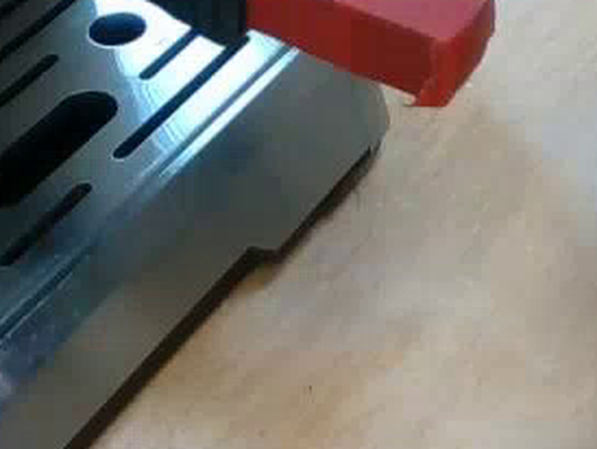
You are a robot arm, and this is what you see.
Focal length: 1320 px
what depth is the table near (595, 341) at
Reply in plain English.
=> The z-distance from the camera to the table near (595, 341) is 394 millimetres.
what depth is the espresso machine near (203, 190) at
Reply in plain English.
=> The z-distance from the camera to the espresso machine near (203, 190) is 370 millimetres.
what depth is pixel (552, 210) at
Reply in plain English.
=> The z-distance from the camera to pixel (552, 210) is 434 millimetres.
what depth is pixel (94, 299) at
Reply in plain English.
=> The z-distance from the camera to pixel (94, 299) is 343 millimetres.
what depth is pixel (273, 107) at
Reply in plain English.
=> The z-distance from the camera to pixel (273, 107) is 393 millimetres.
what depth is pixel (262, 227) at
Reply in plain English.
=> The z-distance from the camera to pixel (262, 227) is 392 millimetres.
